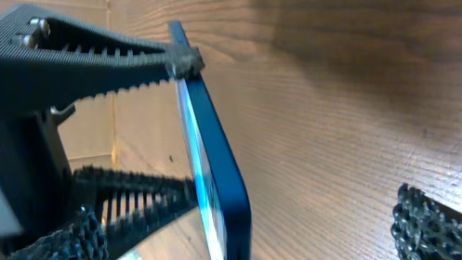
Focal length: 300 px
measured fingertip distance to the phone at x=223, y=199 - 31mm
